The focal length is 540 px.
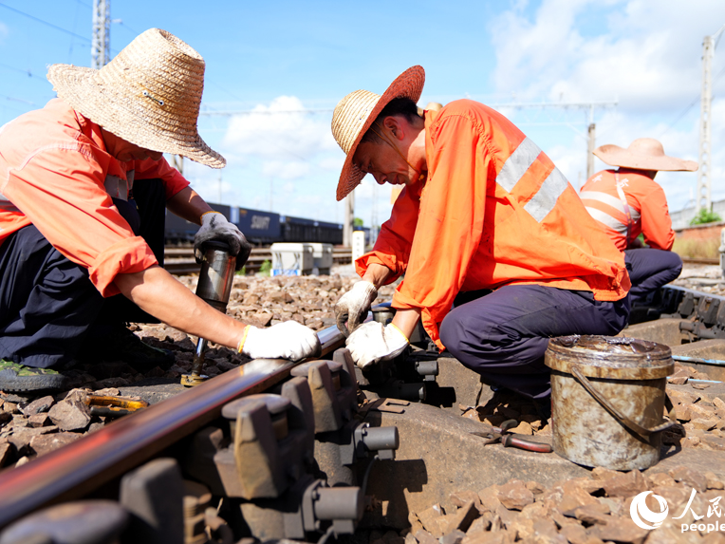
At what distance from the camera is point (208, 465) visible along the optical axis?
1.36 meters

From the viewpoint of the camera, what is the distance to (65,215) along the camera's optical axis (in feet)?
6.60

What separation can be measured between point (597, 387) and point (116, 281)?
1783 mm

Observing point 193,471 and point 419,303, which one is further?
point 419,303

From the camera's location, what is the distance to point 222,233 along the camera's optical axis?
9.40ft

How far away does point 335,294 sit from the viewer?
737 cm

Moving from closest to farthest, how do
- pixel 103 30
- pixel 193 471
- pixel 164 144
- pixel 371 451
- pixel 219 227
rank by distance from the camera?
pixel 193 471 < pixel 371 451 < pixel 164 144 < pixel 219 227 < pixel 103 30

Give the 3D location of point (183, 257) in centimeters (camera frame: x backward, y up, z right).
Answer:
(-1451, 38, -483)

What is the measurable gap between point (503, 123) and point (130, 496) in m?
2.24

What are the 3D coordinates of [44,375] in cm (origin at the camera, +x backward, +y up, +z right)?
(-227, -44, -135)

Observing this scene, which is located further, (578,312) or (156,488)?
(578,312)

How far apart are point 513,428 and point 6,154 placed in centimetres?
249

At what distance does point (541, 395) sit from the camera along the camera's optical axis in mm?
2505

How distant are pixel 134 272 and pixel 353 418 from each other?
1.02 m

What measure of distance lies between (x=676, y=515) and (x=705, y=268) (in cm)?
1592

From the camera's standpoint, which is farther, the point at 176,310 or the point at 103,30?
the point at 103,30

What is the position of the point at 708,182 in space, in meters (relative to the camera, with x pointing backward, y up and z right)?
(-32.13, 5.32, 20.63)

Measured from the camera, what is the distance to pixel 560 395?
1.95 m

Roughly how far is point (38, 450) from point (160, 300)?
0.65 metres

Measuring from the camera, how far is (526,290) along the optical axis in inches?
96.6

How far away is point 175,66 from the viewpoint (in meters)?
2.44

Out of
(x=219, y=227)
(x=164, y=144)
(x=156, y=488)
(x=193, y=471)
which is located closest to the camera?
(x=156, y=488)

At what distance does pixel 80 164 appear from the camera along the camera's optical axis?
2117 millimetres
